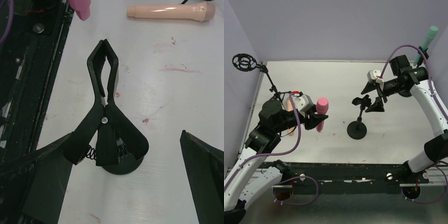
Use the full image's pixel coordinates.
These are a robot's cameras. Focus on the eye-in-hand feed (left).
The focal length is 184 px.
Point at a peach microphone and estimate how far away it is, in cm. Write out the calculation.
Pixel: (171, 10)
Endpoints: (127, 15), (215, 10)
Apparent size = √((215 - 127)² + (15 - 10)²) = 88 px
Actual size ≈ 23.5 cm
Distance = focal length × actual size / apparent size = 184 × 23.5 / 88 = 49.1 cm
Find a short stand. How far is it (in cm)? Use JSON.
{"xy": [104, 121], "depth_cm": 11.3}
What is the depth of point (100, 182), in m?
0.391
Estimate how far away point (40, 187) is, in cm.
9.1
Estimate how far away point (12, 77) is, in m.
0.441
